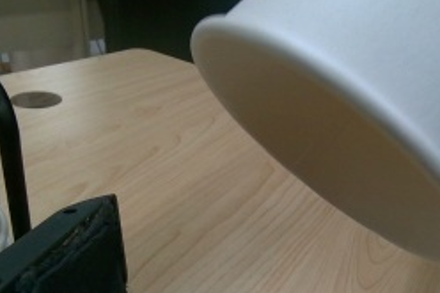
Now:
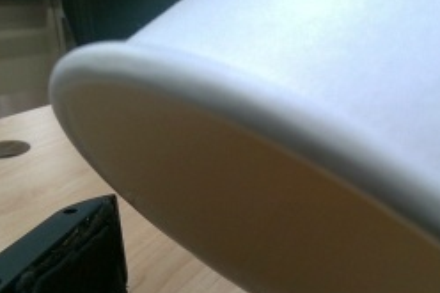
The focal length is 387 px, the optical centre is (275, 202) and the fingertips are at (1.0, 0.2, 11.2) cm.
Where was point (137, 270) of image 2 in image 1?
[168, 228]
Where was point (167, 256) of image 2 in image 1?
[202, 214]
